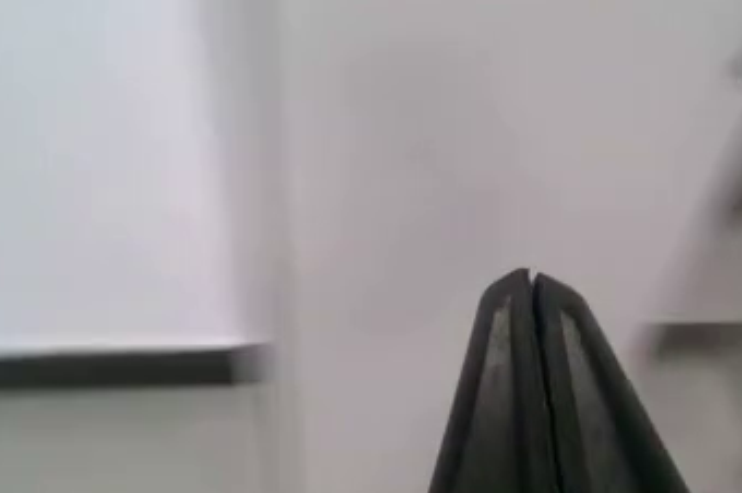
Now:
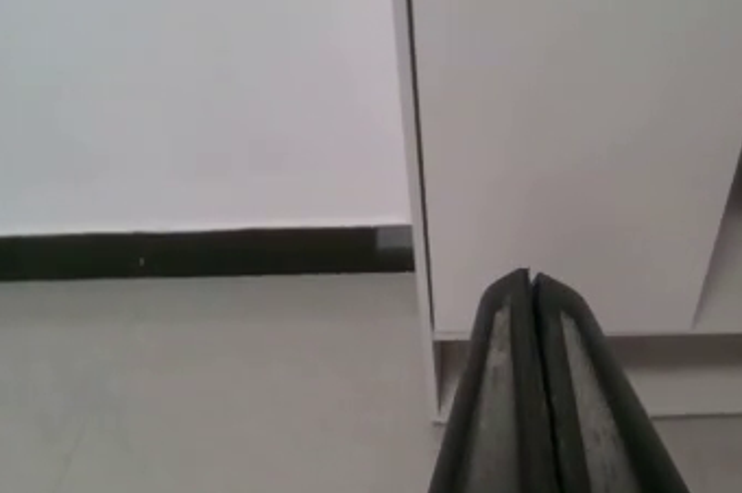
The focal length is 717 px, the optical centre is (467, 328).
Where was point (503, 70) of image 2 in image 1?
[319, 462]
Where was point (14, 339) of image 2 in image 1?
out of view
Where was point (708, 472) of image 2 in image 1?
out of view
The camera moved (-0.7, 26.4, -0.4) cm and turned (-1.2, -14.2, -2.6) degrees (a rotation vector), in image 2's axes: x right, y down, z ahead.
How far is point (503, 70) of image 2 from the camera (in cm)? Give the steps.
Match in image 1: (319, 462)
Lens distortion: small
Corrected for the turn = (319, 462) rotated by (1.2, 14.2, 2.6) degrees = (493, 441)
Shift in y = 441 - 70 = 371 px
Pixels from centre = 441 - 328 = 113 px
Depth = (focal length * move down - pixels from centre * move ahead) / shift = (717 * 26.4 - 113 * (-0.4)) / 371 = (18928.8 - (-45.2)) / 371 = 18974 / 371 = 51.1 cm
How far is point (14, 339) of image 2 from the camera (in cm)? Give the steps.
Match in image 1: out of view, so can't triangulate
Depth: about 89.1 cm
